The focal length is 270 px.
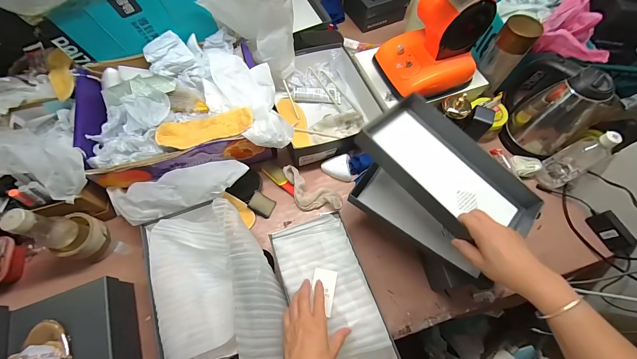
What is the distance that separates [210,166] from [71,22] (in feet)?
1.41

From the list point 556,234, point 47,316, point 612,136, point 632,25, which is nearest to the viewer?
point 47,316

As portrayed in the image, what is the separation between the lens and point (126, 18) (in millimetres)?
616

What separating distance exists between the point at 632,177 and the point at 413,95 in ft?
1.66

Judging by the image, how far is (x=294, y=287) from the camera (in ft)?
1.67

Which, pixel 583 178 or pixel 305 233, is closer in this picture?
pixel 305 233

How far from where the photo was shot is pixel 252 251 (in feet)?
1.65

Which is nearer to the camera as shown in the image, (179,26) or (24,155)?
(24,155)

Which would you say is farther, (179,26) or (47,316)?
(179,26)

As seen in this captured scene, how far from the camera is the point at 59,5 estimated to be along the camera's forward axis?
21.56 inches

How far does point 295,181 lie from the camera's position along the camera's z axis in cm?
67.2

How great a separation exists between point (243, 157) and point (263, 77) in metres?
0.19

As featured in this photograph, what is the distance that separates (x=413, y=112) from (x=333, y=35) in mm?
443

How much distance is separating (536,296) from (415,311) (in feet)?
0.95

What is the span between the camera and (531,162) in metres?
0.72

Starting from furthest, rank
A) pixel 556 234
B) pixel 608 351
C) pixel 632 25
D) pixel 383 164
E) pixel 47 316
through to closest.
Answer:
pixel 632 25
pixel 556 234
pixel 47 316
pixel 383 164
pixel 608 351

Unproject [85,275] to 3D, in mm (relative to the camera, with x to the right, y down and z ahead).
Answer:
(-492, 202, 578)

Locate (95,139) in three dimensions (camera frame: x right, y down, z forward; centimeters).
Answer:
(-48.7, -8.6, 59.7)

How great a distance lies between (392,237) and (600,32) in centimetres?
84.9

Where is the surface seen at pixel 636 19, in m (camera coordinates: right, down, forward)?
(0.829, -0.417, 0.712)

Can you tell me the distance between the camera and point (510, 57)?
69.4 centimetres

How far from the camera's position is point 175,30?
669mm

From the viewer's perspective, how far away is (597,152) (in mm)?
622
